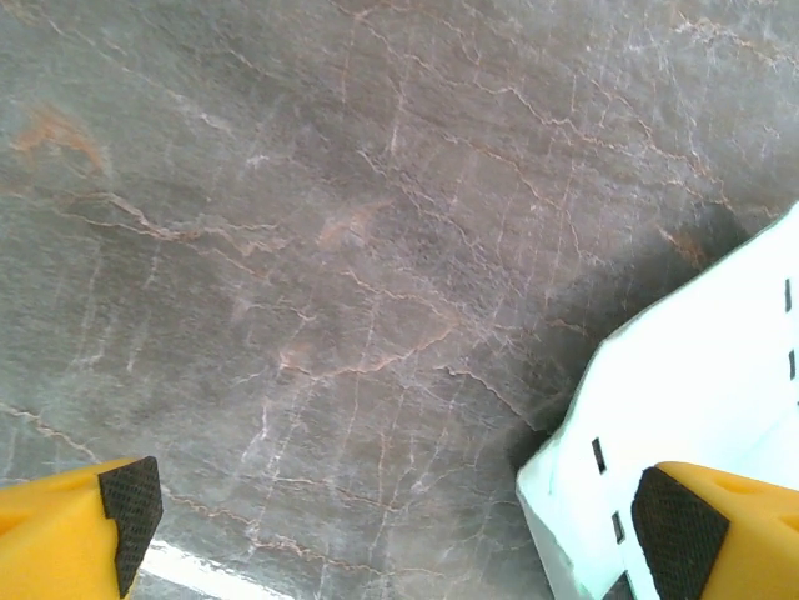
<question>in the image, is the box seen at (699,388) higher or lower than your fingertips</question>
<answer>higher</answer>
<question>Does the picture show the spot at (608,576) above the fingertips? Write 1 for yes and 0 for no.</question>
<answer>0</answer>
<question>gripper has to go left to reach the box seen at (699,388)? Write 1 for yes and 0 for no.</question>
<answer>0</answer>
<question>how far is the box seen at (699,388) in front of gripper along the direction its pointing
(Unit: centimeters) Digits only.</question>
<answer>12.3</answer>
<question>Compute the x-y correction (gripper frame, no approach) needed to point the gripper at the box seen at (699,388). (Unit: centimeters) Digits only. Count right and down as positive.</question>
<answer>14.3, 6.6</answer>
